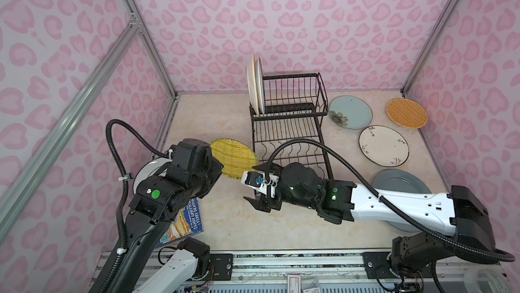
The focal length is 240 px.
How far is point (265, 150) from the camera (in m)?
0.986
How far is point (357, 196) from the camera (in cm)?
51.2
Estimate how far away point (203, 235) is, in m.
0.808
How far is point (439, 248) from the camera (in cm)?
50.8
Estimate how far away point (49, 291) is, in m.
0.600
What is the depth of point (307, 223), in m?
0.836
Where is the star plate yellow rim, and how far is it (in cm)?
(251, 72), 72.5 cm
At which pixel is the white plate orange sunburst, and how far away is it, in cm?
(260, 96), 91.7 cm
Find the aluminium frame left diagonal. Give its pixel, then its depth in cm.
(37, 167), 53.6 cm
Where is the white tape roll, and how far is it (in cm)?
(500, 287), 69.3 cm
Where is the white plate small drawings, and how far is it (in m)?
(382, 145), 1.024 m
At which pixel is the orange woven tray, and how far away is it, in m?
(407, 113), 1.127 m
